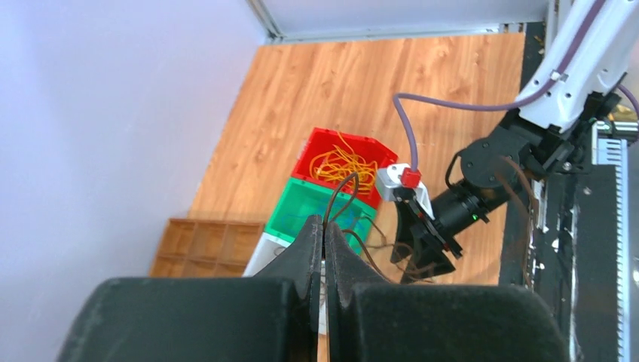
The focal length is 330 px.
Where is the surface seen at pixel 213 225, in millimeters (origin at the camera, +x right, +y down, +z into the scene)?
(-254, 94, 740)

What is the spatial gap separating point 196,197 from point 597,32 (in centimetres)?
81.4

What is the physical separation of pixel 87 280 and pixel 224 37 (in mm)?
651

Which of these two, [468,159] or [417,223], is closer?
[468,159]

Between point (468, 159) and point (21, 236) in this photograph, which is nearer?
point (468, 159)

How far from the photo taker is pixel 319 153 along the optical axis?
0.704 m

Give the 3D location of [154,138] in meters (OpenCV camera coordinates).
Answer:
(-0.376, -0.101, 0.713)

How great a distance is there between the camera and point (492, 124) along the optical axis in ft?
2.108

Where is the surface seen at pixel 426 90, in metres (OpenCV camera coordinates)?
(0.227, -0.210, 0.725)

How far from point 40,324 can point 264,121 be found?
60.8 cm

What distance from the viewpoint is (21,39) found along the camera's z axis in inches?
19.43

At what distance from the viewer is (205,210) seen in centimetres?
80.7

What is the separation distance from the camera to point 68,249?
586 millimetres

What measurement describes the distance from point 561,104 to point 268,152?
608 mm

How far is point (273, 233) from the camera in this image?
62.4 centimetres

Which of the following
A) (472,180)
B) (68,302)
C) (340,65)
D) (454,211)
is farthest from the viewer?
(340,65)

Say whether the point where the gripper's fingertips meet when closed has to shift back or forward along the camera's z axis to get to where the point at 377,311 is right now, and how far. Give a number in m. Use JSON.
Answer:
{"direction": "back", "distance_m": 0.117}

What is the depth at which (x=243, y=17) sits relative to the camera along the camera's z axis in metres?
0.914

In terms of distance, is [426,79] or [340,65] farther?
[340,65]

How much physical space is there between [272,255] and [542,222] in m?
0.491

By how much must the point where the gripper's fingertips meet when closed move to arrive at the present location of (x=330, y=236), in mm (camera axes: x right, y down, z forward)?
(3, 0, -34)

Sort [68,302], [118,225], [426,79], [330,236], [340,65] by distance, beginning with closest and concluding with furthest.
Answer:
1. [330,236]
2. [68,302]
3. [118,225]
4. [426,79]
5. [340,65]

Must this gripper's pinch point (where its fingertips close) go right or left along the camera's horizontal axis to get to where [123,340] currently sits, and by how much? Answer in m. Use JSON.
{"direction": "left", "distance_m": 0.018}

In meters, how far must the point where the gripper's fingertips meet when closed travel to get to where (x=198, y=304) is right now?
0.118

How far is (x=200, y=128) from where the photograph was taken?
826mm

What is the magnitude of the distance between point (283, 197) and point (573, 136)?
0.534 metres

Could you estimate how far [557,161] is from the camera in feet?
1.263
